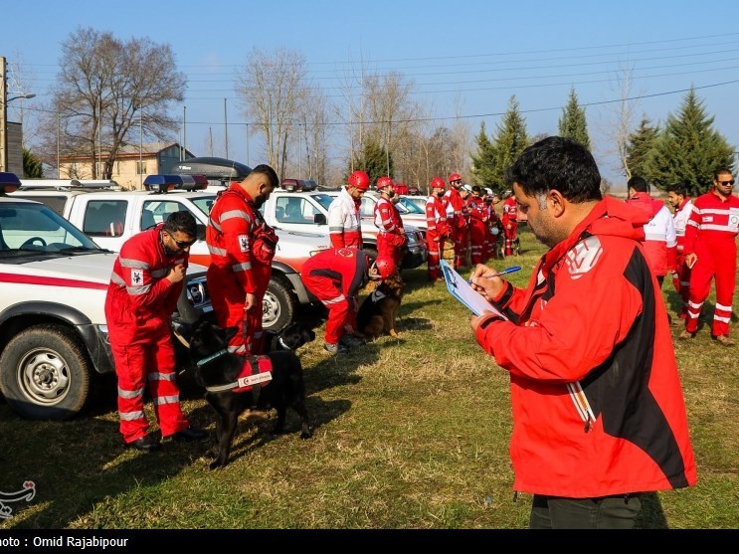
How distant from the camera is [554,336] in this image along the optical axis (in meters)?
2.11

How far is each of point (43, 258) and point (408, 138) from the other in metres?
48.5

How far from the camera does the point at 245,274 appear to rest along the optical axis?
600 centimetres

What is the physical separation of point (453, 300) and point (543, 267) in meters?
9.83

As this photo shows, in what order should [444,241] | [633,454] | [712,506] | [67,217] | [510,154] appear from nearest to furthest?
[633,454], [712,506], [67,217], [444,241], [510,154]

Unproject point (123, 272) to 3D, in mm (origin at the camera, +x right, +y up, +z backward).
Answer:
(-1780, 36, -5172)

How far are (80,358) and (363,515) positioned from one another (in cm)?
280

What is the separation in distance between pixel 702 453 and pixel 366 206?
11.8 m

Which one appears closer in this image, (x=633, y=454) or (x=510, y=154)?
(x=633, y=454)

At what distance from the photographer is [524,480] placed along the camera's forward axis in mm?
2362

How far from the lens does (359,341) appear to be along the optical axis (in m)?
8.86

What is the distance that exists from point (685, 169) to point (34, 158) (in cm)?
4380

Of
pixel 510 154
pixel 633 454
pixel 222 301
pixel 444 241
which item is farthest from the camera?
pixel 510 154

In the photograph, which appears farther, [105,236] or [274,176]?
[105,236]

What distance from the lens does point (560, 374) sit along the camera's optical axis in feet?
6.95

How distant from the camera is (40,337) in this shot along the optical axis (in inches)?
228

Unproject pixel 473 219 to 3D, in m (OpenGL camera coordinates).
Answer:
(2.55, 1.41, -17.36)

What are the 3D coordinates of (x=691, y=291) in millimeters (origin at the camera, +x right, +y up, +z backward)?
(4124, -191, -9083)

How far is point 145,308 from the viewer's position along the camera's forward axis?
5225 mm

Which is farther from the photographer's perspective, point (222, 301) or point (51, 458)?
point (222, 301)

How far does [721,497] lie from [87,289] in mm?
4889

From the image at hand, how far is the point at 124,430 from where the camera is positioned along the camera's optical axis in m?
5.29

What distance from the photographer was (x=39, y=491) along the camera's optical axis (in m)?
4.62
